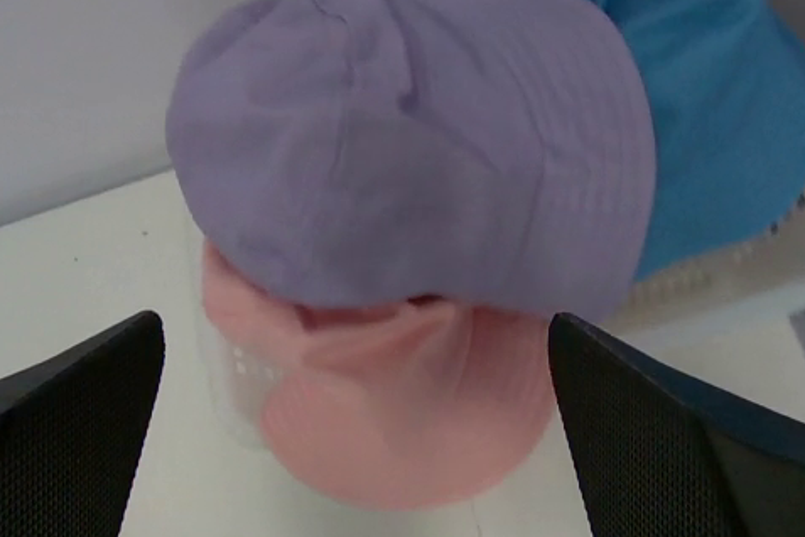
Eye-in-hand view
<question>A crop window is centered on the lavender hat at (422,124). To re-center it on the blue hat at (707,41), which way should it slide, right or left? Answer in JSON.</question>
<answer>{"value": "right"}</answer>
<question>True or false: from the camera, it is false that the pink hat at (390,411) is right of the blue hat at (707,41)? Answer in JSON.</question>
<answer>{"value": "true"}</answer>
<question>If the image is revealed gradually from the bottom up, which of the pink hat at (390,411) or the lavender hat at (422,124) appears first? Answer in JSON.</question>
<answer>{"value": "the pink hat"}</answer>
